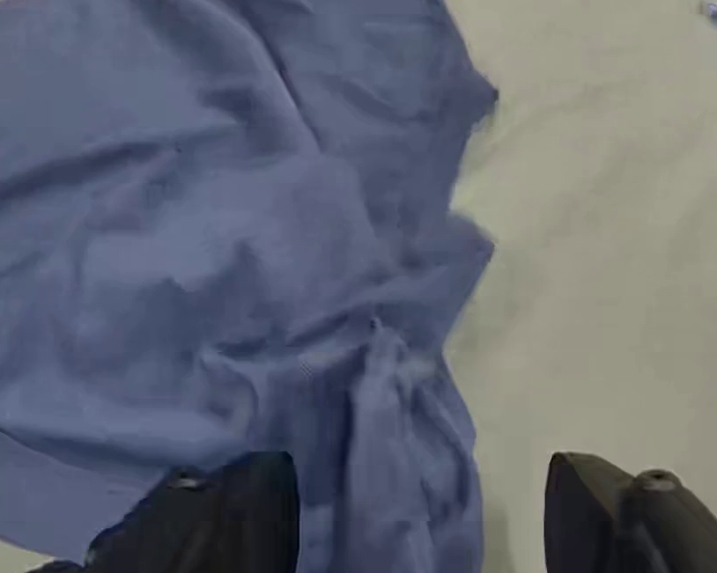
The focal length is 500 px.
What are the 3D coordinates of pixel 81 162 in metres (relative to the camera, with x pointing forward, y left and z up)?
(0.222, 0.139, 0.058)

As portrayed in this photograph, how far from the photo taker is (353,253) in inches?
7.41

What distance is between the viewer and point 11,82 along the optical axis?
267mm

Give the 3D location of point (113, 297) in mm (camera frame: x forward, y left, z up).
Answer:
(178, 94, -5)

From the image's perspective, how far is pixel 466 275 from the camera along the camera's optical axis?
184 mm

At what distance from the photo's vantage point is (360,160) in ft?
0.71

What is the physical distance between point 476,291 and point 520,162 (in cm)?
7.6

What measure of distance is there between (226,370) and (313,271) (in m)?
0.05

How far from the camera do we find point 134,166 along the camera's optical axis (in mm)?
222

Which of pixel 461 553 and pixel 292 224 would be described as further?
pixel 292 224

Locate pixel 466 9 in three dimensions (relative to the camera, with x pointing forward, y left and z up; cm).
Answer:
(30.4, -7.1, 19.1)

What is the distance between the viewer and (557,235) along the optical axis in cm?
19.8

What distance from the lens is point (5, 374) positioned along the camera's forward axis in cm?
16.6

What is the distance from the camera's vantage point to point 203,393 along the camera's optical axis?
170mm

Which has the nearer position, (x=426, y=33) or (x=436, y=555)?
(x=436, y=555)

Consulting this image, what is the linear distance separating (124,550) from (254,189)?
0.16 metres

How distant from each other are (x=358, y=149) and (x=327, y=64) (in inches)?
2.73

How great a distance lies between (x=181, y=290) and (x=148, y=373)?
0.03 meters

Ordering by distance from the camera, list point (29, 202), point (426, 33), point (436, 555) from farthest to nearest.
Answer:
point (426, 33) > point (29, 202) > point (436, 555)

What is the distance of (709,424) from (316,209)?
6.82 inches

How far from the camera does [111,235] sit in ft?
0.65

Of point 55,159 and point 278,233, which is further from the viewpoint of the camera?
point 55,159

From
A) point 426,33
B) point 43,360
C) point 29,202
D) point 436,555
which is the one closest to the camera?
point 436,555
